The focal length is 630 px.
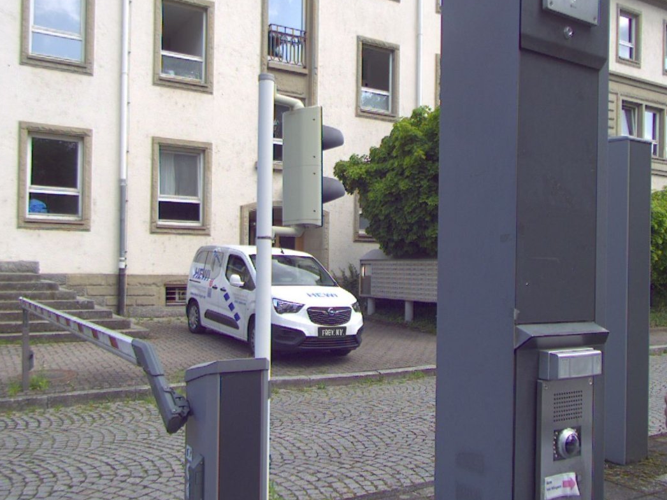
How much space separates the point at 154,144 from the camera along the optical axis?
15.2 meters

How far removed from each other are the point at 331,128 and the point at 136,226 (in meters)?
12.6

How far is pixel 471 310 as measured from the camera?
15368mm

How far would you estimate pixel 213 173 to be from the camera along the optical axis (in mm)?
15891

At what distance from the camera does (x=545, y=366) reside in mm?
10627

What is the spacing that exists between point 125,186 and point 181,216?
1562mm

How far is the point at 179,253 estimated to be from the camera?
15.4 metres

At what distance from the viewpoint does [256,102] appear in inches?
118

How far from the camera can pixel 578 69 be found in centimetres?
137

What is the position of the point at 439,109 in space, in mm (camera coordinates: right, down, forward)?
(226, -291, 1374)

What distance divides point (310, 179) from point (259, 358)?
7.20 meters

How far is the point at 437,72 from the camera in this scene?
4.57ft

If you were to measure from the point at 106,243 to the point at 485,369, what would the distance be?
29.6 ft

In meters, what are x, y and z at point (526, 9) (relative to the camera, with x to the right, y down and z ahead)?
(0.37, -0.45, 1.25)

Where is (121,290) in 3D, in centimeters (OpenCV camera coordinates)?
(-503, 91, 1459)

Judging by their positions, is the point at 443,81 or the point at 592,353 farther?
the point at 592,353

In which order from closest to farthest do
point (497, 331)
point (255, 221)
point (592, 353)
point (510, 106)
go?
point (510, 106), point (255, 221), point (592, 353), point (497, 331)

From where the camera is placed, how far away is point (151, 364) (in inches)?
350

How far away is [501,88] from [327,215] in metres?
1.95

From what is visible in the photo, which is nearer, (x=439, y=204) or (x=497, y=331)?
(x=439, y=204)

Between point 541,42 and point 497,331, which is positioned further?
point 497,331

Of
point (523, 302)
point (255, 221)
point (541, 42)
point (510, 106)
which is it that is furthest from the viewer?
point (523, 302)

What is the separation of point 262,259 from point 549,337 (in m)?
12.1
